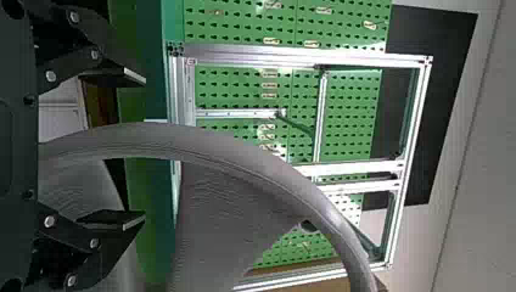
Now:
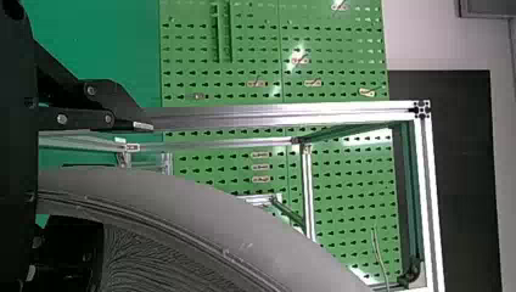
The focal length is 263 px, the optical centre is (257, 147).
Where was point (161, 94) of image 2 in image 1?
[183, 5]
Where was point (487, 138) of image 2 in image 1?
[456, 77]
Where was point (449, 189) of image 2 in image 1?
hidden
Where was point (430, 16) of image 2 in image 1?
out of view
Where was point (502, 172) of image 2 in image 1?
[458, 107]
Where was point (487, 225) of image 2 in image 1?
[435, 147]
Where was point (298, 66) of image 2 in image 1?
out of view
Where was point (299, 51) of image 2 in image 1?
out of view
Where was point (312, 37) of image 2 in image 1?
out of view
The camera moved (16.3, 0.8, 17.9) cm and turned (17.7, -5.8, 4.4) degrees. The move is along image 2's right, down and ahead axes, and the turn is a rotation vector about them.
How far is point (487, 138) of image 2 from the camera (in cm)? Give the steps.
Match in image 1: (456, 77)
Lens distortion: small
With the camera's turn undone = (456, 77) rotated by (-17.7, 5.8, -4.4) degrees = (488, 141)
Shift in y = 141 - 138 = 3 px, too small to triangulate
Depth: about 130.3 cm
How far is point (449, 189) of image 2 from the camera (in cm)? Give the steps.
Match in image 1: hidden, so can't triangulate
Depth: about 124.9 cm
